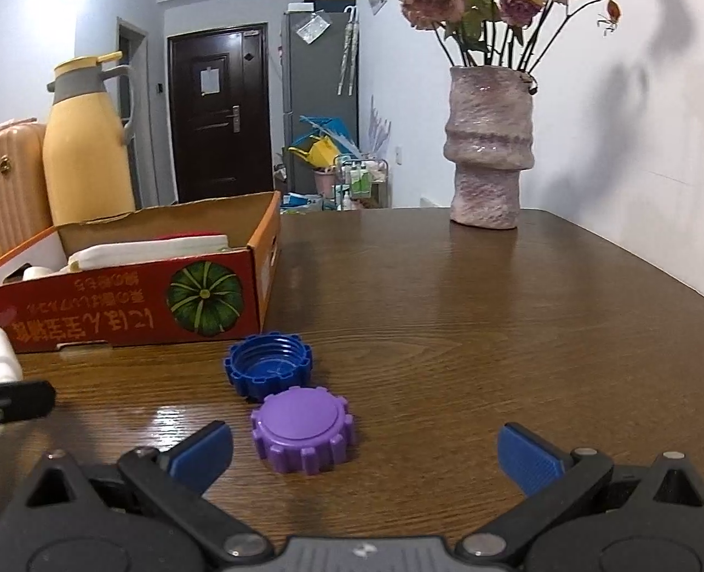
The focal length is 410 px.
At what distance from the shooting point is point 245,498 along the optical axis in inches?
6.51

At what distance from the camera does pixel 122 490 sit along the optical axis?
71 mm

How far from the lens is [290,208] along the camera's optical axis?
2836mm

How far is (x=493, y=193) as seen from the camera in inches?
21.55

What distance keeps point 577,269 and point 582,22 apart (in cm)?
46.7

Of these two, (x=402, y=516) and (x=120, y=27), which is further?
(x=120, y=27)

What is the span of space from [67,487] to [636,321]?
1.330 feet

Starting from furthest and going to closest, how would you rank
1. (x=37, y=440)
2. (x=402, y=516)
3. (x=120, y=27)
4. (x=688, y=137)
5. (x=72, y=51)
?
(x=120, y=27)
(x=72, y=51)
(x=688, y=137)
(x=37, y=440)
(x=402, y=516)

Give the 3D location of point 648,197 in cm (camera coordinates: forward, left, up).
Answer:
(45.7, -41.5, 13.8)

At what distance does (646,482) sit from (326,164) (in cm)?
268.1

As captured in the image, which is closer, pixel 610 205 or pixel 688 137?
pixel 688 137

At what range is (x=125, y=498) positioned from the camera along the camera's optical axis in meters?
0.07

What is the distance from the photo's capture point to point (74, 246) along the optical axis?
46.3 centimetres

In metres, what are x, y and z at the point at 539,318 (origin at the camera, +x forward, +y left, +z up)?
(0.317, -0.157, -0.025)

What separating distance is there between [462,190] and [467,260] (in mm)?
172

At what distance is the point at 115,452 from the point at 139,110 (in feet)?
13.91

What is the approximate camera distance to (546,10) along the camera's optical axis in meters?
0.41

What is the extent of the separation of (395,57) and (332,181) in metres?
1.00

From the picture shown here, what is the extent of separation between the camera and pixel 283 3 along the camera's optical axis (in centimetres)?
373.4

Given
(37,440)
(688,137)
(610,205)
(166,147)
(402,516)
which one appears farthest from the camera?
(166,147)

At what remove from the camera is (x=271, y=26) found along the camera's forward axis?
3848 millimetres

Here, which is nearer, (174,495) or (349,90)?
(174,495)

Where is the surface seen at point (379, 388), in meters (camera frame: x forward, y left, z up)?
(0.242, -0.017, -0.062)
